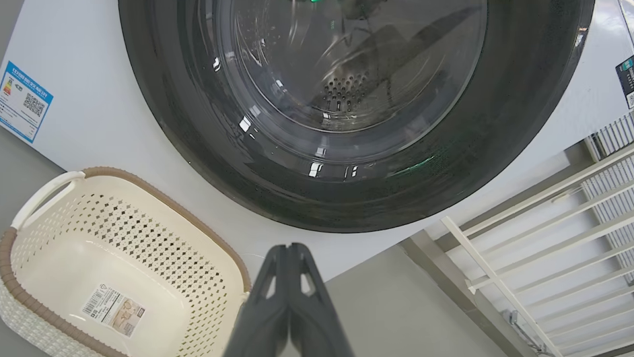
Input: What's the camera depth reading for the spot at pixel column 632, row 321, in centimetres?
Output: Roughly 175.5 centimetres.
Input: quick q: the white slatted rack at column 575, row 230 farther from cam than the spot at pixel column 41, row 233? (yes/no)
Output: yes
Input: Determine whether the spot at pixel column 202, row 327 is located at a distance greater than 80 centimetres from the camera. (yes/no)
Output: no
Input: Estimate the distance between the camera and the spot at pixel column 106, row 109. [centimetres]
Output: Depth: 41.5 centimetres.
Input: distance camera the spot at pixel column 532, row 316
[centimetres]
Output: That's 179.4 centimetres.
